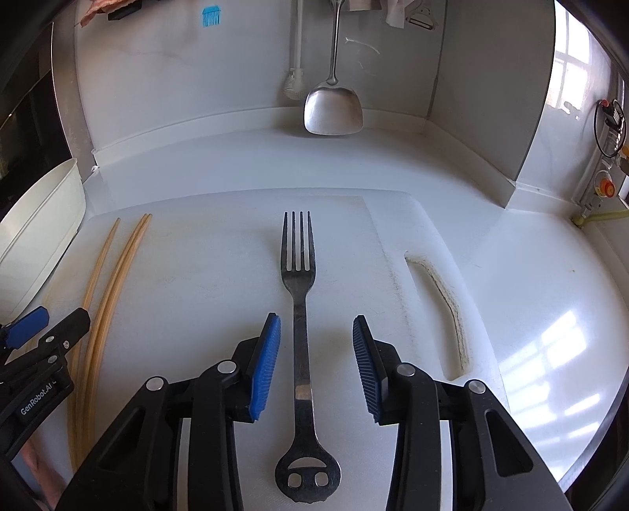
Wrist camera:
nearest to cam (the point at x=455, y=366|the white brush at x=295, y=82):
The point at x=455, y=366
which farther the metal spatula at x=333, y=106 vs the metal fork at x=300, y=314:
The metal spatula
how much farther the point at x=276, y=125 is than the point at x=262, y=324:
26.0cm
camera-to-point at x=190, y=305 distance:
13.6cm
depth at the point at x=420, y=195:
25.3cm
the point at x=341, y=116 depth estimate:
32.8cm
